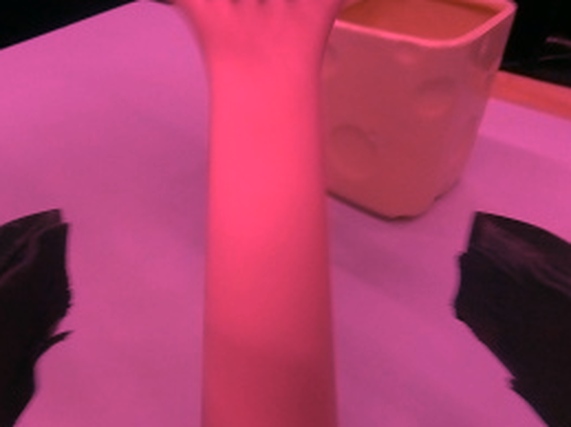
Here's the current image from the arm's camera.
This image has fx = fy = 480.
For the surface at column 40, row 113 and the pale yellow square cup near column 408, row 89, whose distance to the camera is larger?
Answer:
The surface at column 40, row 113
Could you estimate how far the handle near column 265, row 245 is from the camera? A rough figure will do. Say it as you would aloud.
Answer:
Ten centimetres
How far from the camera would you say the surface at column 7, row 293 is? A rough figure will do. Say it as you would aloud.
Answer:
Seven centimetres
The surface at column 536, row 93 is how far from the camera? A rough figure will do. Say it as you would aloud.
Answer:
Forty-six centimetres
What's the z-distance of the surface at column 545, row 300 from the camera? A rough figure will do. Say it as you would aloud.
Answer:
Eight centimetres
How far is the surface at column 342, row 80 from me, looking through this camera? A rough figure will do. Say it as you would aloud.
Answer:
Twenty-five centimetres
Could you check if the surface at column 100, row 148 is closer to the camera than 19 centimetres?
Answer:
Nope
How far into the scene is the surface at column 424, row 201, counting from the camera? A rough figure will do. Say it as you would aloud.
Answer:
Twenty-eight centimetres
